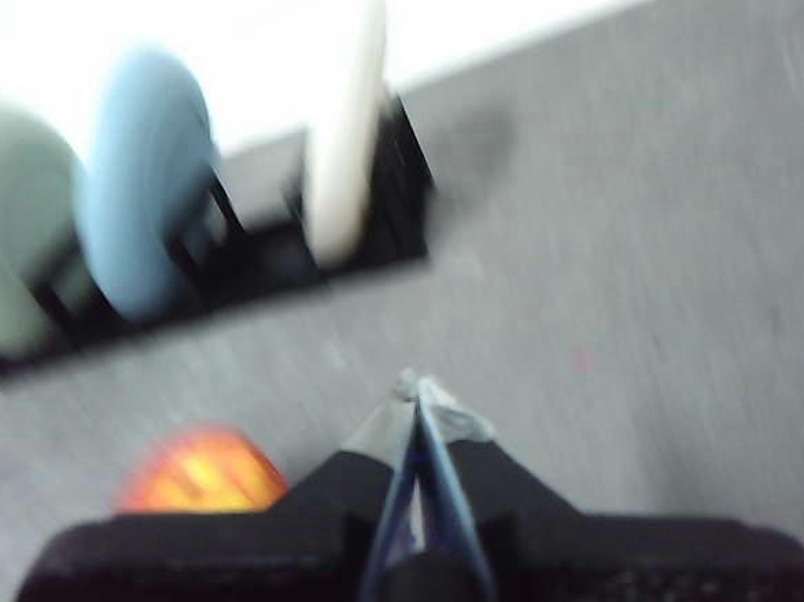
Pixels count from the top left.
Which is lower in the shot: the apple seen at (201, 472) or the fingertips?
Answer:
The apple seen at (201, 472).
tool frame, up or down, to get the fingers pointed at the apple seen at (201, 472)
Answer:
Down.
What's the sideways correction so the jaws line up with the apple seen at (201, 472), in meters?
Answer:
Left: 0.092 meters.
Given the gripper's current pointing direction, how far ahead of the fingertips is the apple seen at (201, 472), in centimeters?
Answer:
10.0 centimeters.
